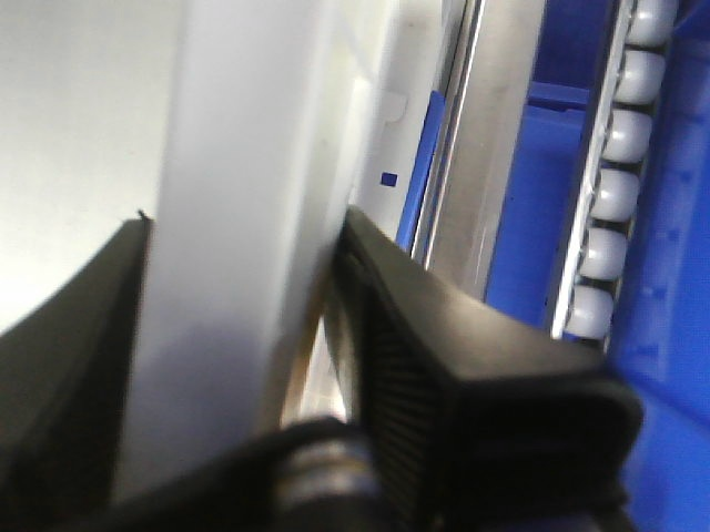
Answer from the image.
Please tell me the depth of the spot at [487, 238] as seen from the camera.
[A] 30 inches [B] 18 inches [C] 11 inches
C

Need depth of the spot at [403, 282] from the camera.
[A] 5 inches [B] 8 inches [C] 3 inches
C

Find the depth of the spot at [616, 350].
[A] 12 inches [B] 6 inches [C] 1 inch [D] 3 inches
A

how far the spot at [153, 80] from the spot at [403, 282]
[A] 5 inches [B] 9 inches
B

If I drew a straight line from the spot at [487, 238] to the spot at [212, 255], how long would it be?
[A] 9 inches [B] 4 inches
A

Is the spot at [212, 255] nearer to the camera than the spot at [153, 80], or the other way round?
[A] the spot at [212, 255] [B] the spot at [153, 80]
A

What's the depth of the spot at [618, 211] in this frame?
[A] 12 inches [B] 19 inches
A

How far into the scene is the spot at [595, 180], counting from the camera?
[A] 12 inches [B] 6 inches [C] 24 inches [D] 3 inches
A

